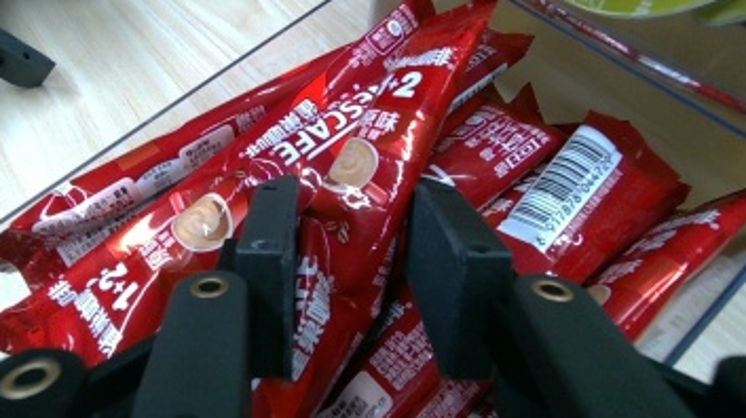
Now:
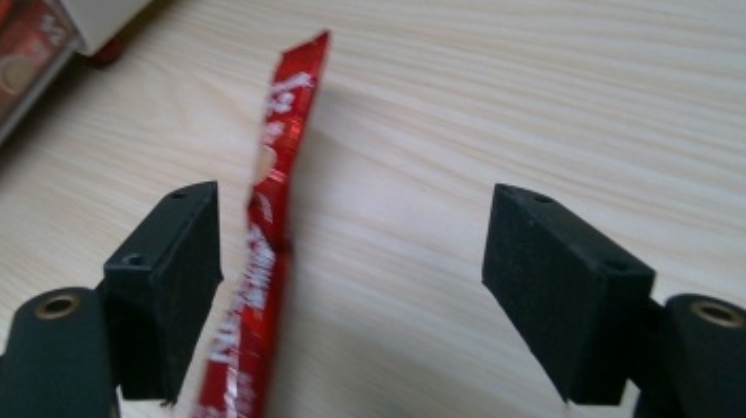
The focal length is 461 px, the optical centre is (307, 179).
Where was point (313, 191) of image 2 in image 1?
out of view
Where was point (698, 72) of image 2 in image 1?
out of view
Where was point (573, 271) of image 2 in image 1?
on the gripper
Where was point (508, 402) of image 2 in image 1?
out of view
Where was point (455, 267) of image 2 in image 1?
out of view
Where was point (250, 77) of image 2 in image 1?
out of view
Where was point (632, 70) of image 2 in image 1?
out of view
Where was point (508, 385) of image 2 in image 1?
out of view
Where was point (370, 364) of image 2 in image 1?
out of view
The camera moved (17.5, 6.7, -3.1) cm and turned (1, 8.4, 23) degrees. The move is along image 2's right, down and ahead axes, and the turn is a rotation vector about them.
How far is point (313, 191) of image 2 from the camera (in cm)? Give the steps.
In image 1: out of view, so can't triangulate
Estimated depth ≈ 16.4 cm
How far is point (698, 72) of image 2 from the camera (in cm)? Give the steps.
In image 1: out of view, so can't triangulate
Estimated depth ≈ 17.8 cm
